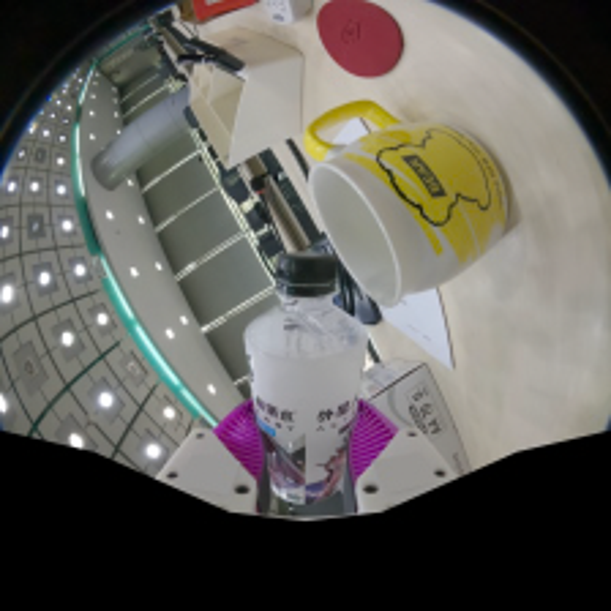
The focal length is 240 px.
<question>Need to know if the white mug located at x=405, y=197 is further from the camera than the spot at pixel x=443, y=451.</question>
<answer>no</answer>
<question>What's the z-distance of the spot at pixel x=219, y=211 from the camera, in meters?</question>
<answer>4.75 meters</answer>
<question>From where the camera stands, is the spot at pixel x=118, y=342 or the spot at pixel x=456, y=208 closer?</question>
<answer>the spot at pixel x=456, y=208</answer>
<question>camera to the spot at pixel x=197, y=323 distance pls
Answer in meters.</question>
<answer>4.90 meters</answer>
<question>Please compare the spot at pixel x=317, y=268 and the spot at pixel x=137, y=181 and say which is nearer to the camera.</question>
<answer>the spot at pixel x=317, y=268</answer>
